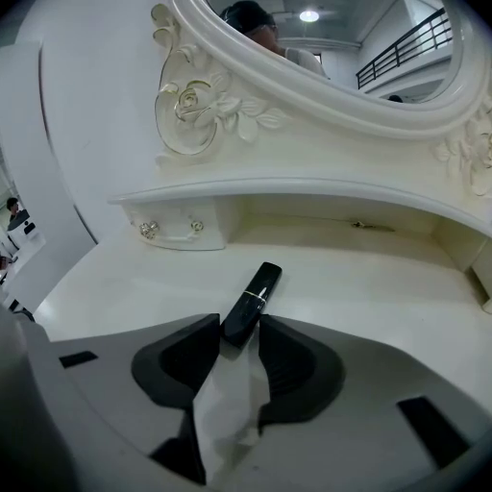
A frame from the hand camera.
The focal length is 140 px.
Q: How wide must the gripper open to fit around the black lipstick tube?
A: 2.0 cm.
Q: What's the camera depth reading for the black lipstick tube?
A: 11.6 cm.
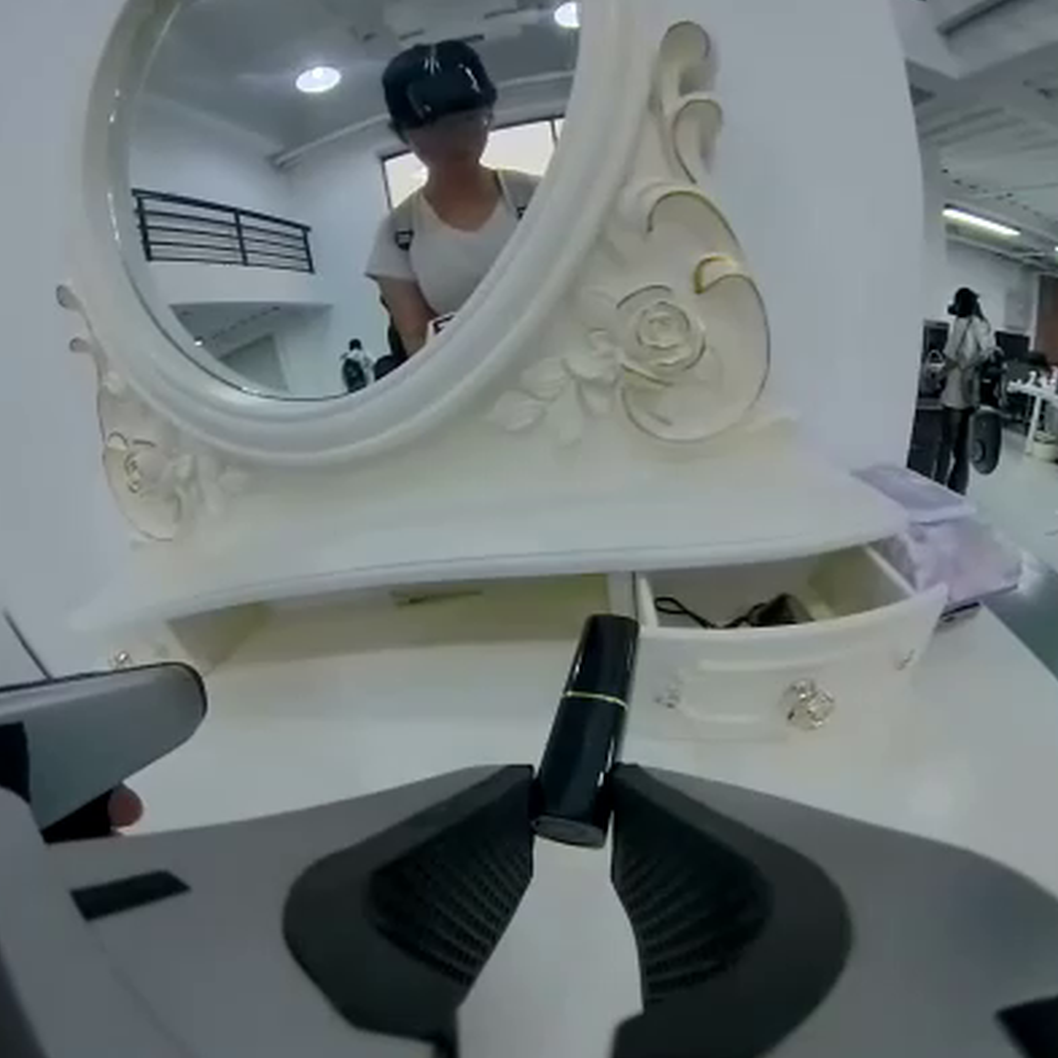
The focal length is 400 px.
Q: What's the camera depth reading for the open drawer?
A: 17.0 cm.
